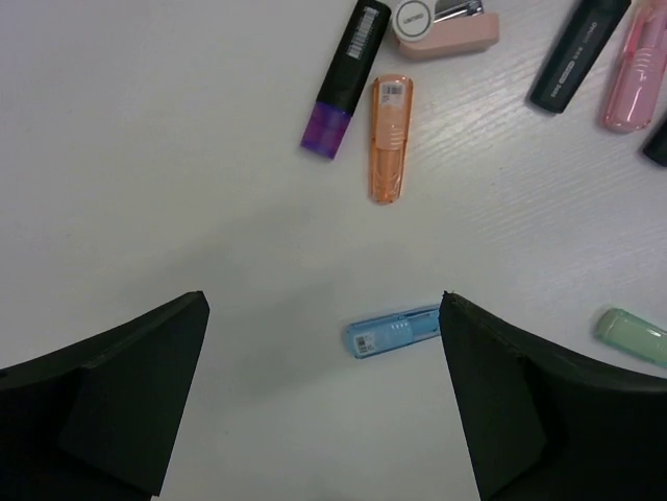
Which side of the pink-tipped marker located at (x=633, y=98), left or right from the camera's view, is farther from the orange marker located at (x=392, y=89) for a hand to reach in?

right

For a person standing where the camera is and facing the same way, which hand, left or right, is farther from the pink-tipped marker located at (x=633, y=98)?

left

